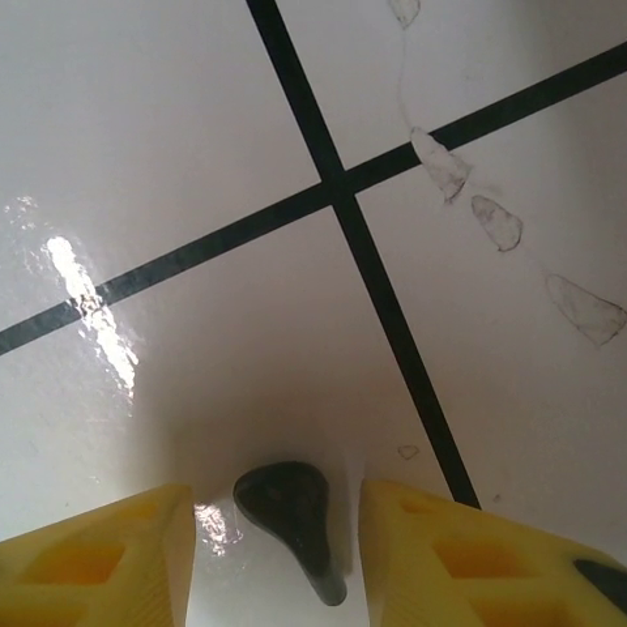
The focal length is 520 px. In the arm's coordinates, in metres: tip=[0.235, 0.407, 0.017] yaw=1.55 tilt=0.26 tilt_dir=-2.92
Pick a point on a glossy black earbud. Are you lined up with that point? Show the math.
Glossy black earbud: pixel (291, 517)
Where the gripper would land: (276, 509)
Gap right in the image ≈ 0.003 m
Gap up in the image ≈ 0.001 m
Image right, in the arm's axes = (cos(yaw), sin(yaw)) = (cos(1.55), sin(1.55)) = (0.021, 1.000)
Image up, in the arm's axes = (-sin(yaw), cos(yaw)) = (-1.000, 0.021)
Move = gap right × image right + gap up × image up = 0.003 × (0.021, 1.000) + 0.001 × (-1.000, 0.021) = (-0.001, 0.003) m
Target = tip + move = (0.235, 0.407) + (-0.001, 0.003) = (0.234, 0.410) m
Distance to move = √((-0.001)² + 0.003²) = 0.003 m
Lined up (within 0.02 m)? 0.003 < 0.02, so yes
